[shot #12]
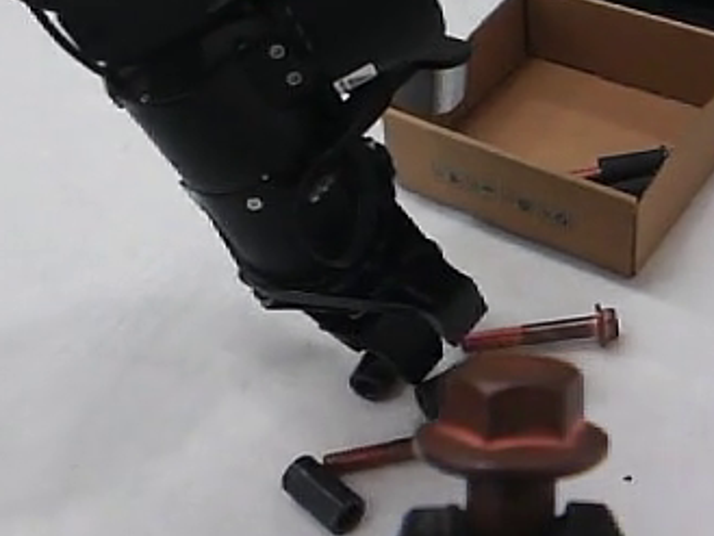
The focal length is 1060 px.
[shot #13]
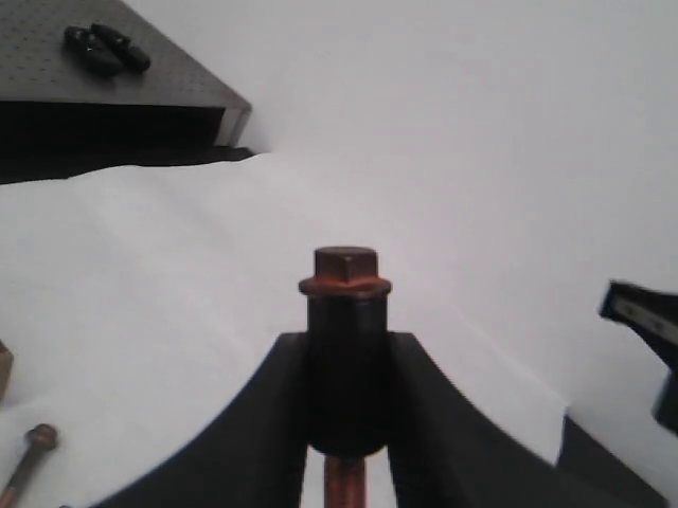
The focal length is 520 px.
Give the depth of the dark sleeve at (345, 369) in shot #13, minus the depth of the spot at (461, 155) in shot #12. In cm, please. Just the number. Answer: -42.6
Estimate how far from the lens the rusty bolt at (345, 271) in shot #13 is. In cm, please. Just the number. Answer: 10.9
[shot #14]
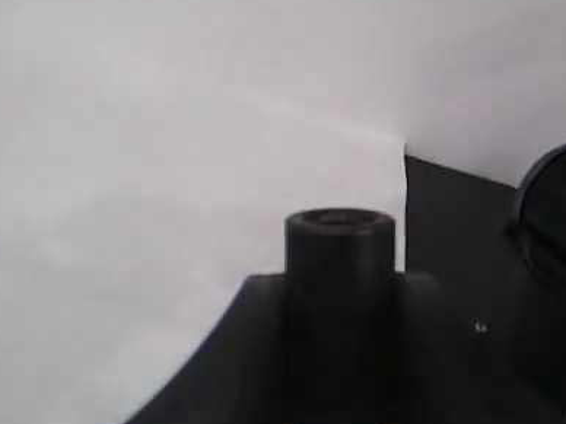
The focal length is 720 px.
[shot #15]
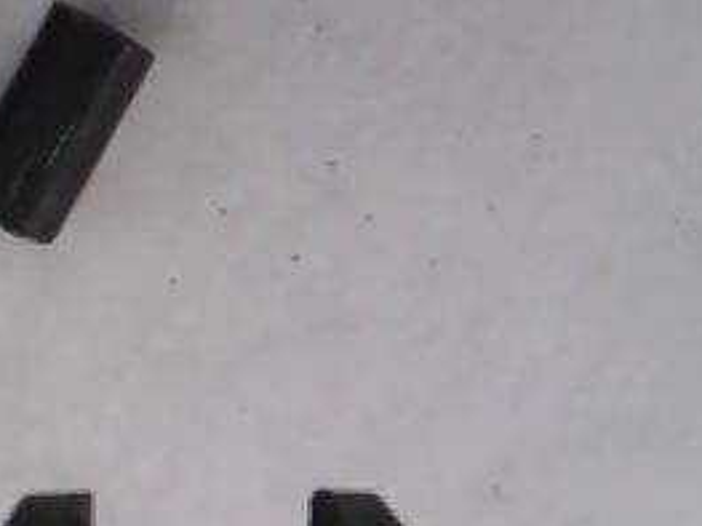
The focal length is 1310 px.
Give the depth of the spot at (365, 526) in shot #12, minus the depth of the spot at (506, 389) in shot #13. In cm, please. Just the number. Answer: -26.3
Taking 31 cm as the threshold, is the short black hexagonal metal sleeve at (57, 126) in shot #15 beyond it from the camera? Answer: No.
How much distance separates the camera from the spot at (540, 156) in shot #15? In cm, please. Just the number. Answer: 22.8
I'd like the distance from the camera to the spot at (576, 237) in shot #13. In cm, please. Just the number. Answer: 64.5
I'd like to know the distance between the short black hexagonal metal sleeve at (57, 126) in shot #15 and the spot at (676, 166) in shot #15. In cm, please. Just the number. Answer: 10.7
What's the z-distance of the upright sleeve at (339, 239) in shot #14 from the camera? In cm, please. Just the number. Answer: 10.6
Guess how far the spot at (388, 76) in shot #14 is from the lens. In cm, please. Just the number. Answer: 71.4
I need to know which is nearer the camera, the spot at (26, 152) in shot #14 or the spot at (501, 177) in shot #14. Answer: spot at (26, 152) in shot #14
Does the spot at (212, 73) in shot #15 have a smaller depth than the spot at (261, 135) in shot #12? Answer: Yes.
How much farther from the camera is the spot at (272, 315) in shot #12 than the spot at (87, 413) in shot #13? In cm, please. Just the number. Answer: 14.8
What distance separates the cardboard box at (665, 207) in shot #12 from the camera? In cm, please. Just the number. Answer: 51.6
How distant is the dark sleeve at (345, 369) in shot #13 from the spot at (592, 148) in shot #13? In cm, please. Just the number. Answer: 60.1
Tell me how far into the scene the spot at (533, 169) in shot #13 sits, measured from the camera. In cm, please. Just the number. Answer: 65.1
